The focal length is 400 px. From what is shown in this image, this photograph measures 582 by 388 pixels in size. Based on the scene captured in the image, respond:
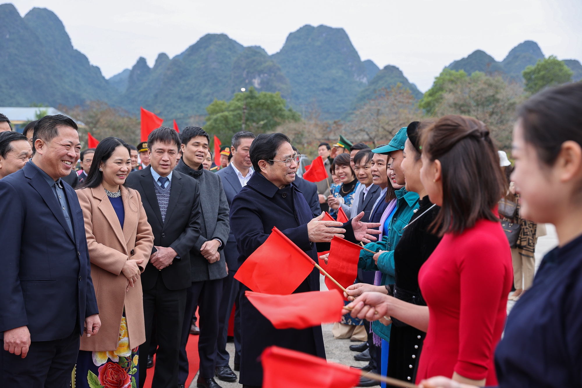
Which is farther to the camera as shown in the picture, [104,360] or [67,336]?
[104,360]

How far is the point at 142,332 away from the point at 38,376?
792 mm

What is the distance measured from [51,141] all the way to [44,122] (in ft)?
0.49

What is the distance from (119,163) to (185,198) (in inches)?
25.5

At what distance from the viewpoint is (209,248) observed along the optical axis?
356 cm

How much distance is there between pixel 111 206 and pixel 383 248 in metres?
1.91

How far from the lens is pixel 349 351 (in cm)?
443

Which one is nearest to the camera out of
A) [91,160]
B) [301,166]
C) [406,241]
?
[406,241]

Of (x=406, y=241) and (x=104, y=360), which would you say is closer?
(x=406, y=241)

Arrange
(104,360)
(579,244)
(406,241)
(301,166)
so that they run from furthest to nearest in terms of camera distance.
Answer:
1. (301,166)
2. (104,360)
3. (406,241)
4. (579,244)

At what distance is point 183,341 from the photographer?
3547 millimetres

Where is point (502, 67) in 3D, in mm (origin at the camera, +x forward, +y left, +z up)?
(71625, -37510, 22434)

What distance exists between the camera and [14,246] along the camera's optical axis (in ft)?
6.89

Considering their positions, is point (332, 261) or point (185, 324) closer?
point (332, 261)

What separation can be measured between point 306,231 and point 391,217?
0.64 m

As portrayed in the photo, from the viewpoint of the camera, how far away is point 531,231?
5926mm

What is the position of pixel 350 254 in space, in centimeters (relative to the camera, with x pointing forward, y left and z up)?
(242, -36, -36)

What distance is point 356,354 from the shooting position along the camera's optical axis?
169 inches

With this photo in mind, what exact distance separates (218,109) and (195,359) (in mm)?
40048

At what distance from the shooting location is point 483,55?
235 feet

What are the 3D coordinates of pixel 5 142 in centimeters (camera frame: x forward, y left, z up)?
(312, 221, 40)

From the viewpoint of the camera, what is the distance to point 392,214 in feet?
8.89

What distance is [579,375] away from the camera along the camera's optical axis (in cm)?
81
